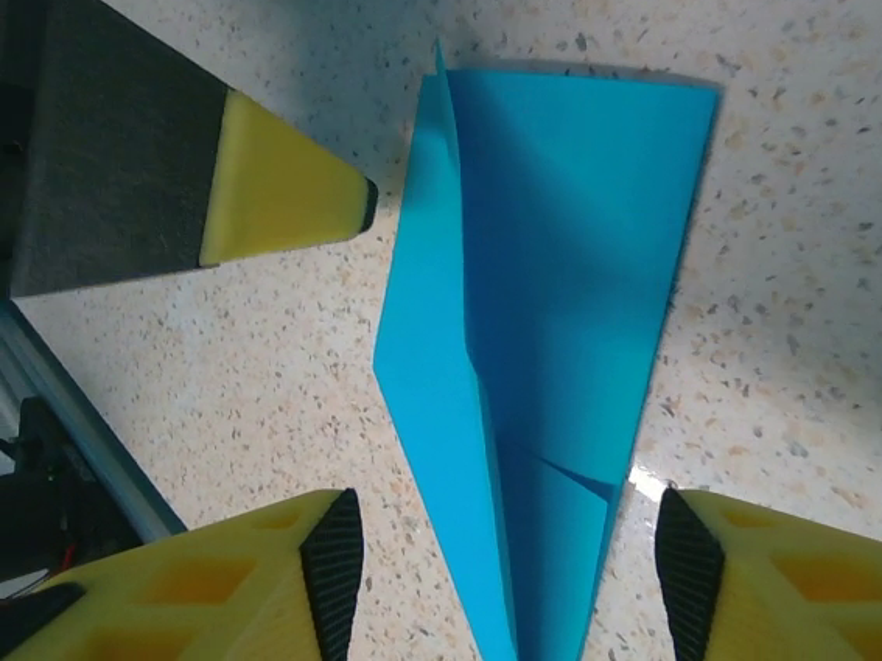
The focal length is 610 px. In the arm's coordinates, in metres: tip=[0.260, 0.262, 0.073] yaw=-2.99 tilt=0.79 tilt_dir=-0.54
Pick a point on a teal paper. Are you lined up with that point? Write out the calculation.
Teal paper: at (551, 182)
Going straight down, the gripper lands at: (678, 438)
Error right in the picture: about -0.032 m
Error up in the picture: about 0.065 m
Picture right, in the arm's axes = (cos(yaw), sin(yaw)) = (cos(-2.99), sin(-2.99)) = (-0.989, -0.151)
Picture up, in the arm's axes = (-sin(yaw), cos(yaw)) = (0.151, -0.989)
Move = error right * picture right + error up * picture up = -0.032 * (-0.989, -0.151) + 0.065 * (0.151, -0.989) = (0.041, -0.059) m
New position = tip + move = (0.260, 0.262) + (0.041, -0.059) = (0.301, 0.203) m
Distance to move = sqrt(0.041^2 + (-0.059)^2) = 0.072 m
Lined up (within 0.02 m)? 0.072 >= 0.02, so no
